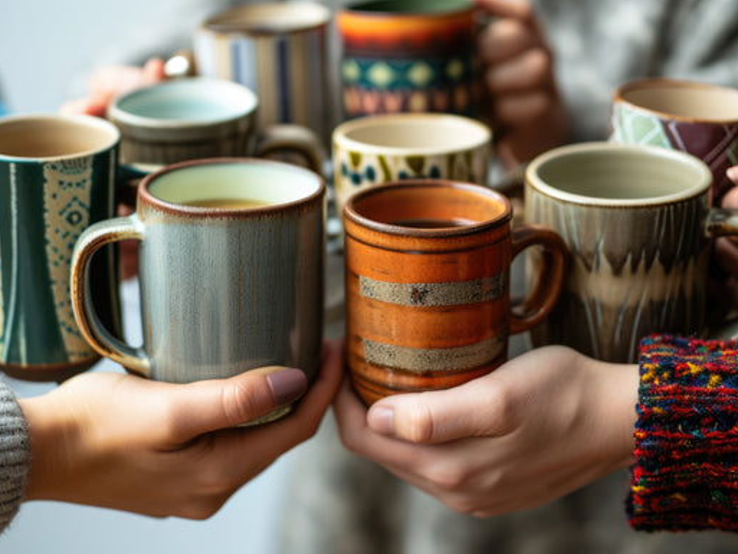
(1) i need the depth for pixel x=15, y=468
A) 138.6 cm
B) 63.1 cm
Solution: B
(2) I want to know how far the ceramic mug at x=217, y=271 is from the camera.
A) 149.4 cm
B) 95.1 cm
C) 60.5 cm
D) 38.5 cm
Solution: C
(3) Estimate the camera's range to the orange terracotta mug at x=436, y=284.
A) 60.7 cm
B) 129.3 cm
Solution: A
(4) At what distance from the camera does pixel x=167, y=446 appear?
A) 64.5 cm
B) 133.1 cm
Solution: A
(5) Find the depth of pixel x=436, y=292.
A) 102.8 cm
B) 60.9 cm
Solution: B
